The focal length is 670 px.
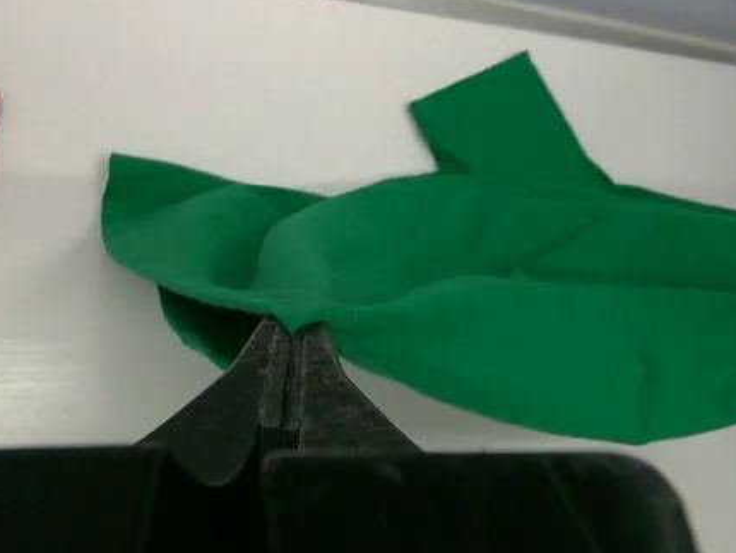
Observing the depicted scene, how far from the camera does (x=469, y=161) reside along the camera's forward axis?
638 millimetres

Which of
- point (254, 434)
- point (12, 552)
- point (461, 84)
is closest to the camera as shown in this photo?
point (12, 552)

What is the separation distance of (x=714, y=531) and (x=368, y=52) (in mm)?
572

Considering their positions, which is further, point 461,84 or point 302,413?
point 461,84

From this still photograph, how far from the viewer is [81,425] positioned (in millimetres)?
454

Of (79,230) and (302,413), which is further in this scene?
(79,230)

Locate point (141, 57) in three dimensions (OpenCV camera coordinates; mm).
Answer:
(-185, -179, 527)

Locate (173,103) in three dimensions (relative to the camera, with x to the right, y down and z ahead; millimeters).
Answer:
(-158, -141, 530)

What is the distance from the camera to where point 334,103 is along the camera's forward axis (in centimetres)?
59.6

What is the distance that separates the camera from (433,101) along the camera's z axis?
0.639m

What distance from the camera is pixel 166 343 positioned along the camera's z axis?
0.489 metres

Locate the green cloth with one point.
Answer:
(507,293)

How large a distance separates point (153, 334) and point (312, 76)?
10.60 inches

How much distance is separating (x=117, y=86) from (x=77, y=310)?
0.595 ft

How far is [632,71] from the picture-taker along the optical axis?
0.780m

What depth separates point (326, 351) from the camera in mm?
116

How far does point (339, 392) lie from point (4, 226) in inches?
17.44

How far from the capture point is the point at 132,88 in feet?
1.701
